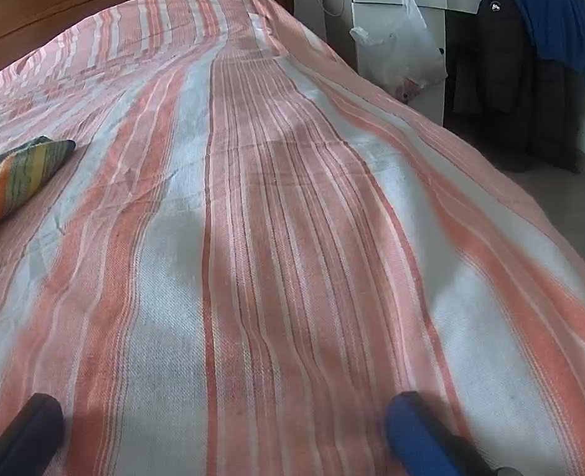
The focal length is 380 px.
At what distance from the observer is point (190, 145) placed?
0.241 meters

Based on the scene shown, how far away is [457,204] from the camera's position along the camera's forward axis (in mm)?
193

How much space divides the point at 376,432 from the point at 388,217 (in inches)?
3.55

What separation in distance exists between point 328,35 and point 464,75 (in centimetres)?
64.3

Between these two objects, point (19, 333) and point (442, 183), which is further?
point (442, 183)

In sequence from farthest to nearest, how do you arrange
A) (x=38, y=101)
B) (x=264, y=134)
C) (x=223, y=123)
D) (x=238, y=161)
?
(x=38, y=101)
(x=223, y=123)
(x=264, y=134)
(x=238, y=161)

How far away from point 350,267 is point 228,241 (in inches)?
1.97

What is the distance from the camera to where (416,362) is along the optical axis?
0.343 ft

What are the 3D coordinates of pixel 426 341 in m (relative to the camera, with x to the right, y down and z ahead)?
(0.042, 0.030, 0.109)

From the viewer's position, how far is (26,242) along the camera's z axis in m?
0.180

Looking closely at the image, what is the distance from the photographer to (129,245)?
0.158 metres

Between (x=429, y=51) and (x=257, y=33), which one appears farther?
(x=429, y=51)

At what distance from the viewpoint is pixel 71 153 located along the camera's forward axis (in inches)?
11.15

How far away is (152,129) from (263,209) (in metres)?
0.164

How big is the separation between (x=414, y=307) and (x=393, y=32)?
146.3 cm

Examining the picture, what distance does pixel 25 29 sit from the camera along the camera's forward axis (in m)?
1.290

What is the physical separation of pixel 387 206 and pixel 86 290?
13.1 cm

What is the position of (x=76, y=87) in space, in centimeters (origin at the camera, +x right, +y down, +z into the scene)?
(-43.6, -33.7, 67.4)

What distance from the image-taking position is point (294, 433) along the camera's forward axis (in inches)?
3.38

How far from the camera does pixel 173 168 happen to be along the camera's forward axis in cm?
21.5

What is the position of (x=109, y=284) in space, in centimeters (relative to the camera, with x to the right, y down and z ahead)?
(-7.2, 1.8, 13.9)

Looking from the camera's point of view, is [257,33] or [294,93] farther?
[257,33]

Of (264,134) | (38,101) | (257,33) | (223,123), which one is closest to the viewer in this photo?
(264,134)
